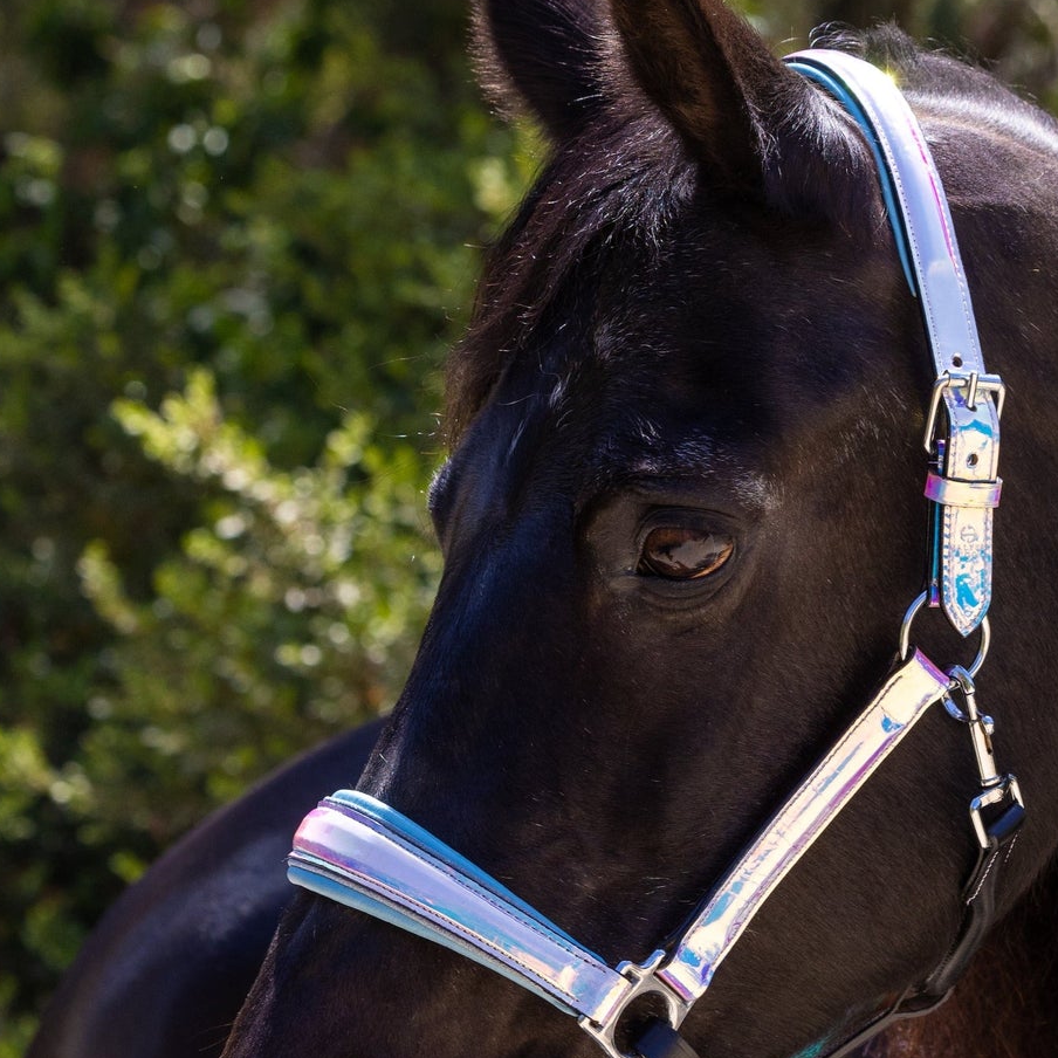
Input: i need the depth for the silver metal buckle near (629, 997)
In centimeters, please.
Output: Roughly 122.5 centimeters.
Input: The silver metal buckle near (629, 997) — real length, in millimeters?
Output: Roughly 50 millimeters.
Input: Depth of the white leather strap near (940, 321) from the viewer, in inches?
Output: Roughly 49.3 inches.
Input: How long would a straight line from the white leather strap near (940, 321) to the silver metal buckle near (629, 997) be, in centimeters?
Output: Roughly 33.2 centimeters.
